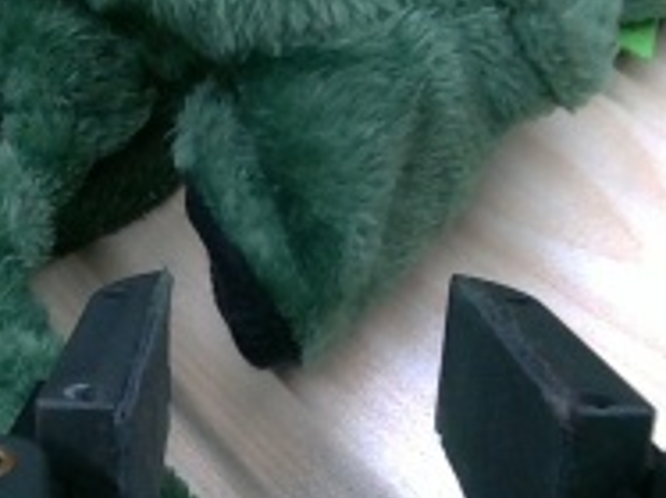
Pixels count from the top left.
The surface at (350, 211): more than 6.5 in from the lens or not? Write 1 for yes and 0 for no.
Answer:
0
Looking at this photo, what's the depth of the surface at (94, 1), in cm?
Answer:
12.9 cm
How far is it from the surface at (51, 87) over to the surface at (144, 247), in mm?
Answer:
39 mm
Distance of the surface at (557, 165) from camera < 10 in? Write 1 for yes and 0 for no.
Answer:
1
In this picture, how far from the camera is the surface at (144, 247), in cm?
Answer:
15.7 cm
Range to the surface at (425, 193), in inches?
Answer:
5.3 in
